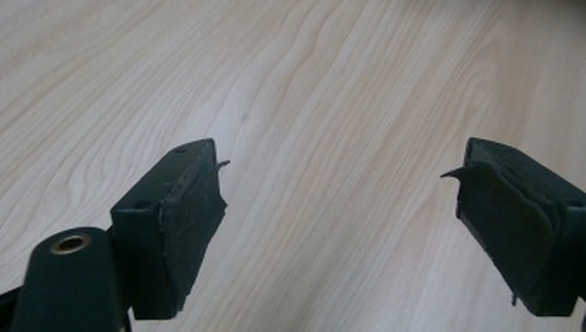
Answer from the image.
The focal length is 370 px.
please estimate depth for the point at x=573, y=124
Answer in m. 0.24 m
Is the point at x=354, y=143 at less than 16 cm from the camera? no
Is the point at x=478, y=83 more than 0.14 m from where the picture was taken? yes
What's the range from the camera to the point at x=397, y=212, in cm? 19 cm
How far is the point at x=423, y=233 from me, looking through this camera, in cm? 19 cm
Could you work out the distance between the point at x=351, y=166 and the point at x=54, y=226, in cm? 15 cm
